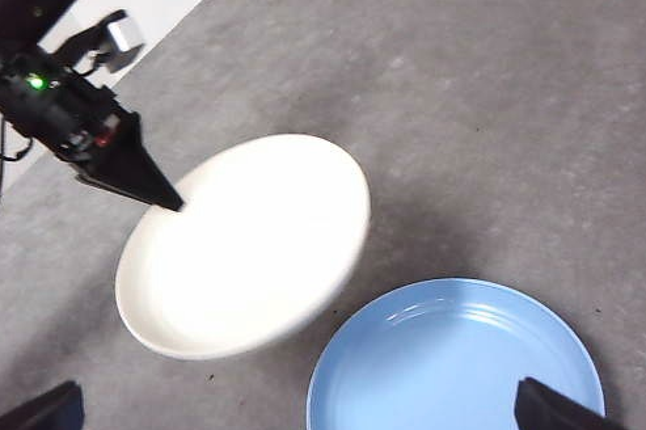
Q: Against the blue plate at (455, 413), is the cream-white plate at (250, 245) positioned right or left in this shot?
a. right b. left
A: b. left
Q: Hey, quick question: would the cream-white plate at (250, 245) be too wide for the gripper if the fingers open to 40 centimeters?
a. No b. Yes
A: a. No
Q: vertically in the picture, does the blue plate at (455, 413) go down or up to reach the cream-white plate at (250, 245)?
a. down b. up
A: b. up
